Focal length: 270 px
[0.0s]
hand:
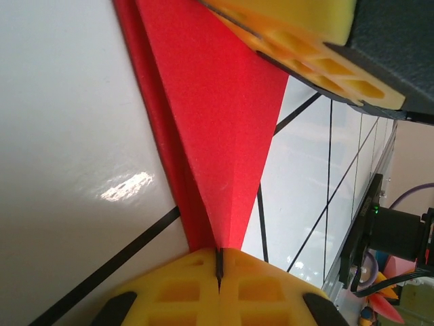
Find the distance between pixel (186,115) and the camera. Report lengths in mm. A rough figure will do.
73 mm
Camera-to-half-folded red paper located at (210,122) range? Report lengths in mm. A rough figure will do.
81 mm
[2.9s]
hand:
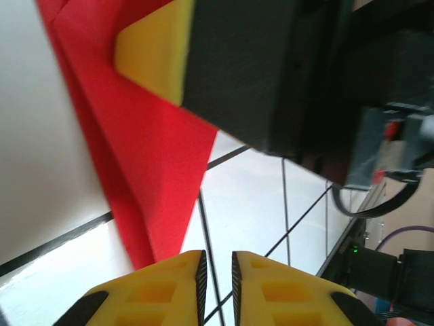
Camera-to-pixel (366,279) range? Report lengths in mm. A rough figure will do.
363 mm
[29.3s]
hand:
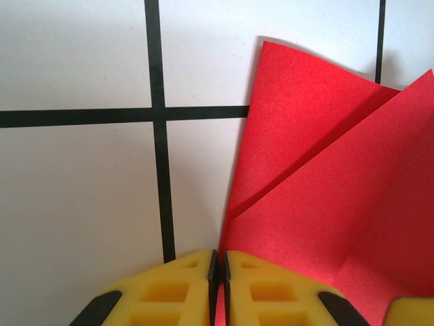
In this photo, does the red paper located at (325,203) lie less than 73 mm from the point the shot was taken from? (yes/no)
no
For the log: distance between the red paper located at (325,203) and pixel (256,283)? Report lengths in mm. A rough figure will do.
49 mm
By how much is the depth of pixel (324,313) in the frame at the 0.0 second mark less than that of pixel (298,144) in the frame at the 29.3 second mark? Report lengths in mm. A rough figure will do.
41 mm
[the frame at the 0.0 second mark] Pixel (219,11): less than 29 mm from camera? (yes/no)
no
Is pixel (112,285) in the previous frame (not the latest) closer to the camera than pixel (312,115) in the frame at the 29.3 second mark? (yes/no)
yes
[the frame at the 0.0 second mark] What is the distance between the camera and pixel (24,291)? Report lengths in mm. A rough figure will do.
51 mm
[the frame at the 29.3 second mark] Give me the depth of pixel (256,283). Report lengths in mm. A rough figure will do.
70 mm
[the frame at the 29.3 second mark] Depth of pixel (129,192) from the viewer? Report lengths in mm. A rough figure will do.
78 mm
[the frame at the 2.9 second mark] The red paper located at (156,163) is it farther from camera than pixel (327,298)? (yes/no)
yes
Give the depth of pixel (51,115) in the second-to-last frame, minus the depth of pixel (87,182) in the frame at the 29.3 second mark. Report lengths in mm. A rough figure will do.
24 mm
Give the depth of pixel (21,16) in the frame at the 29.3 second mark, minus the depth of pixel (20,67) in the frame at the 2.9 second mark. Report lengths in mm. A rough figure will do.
-26 mm
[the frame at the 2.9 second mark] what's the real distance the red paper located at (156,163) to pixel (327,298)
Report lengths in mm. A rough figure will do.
95 mm
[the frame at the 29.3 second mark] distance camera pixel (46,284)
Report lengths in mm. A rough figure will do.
71 mm
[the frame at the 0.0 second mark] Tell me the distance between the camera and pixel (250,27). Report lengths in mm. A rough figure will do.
66 mm
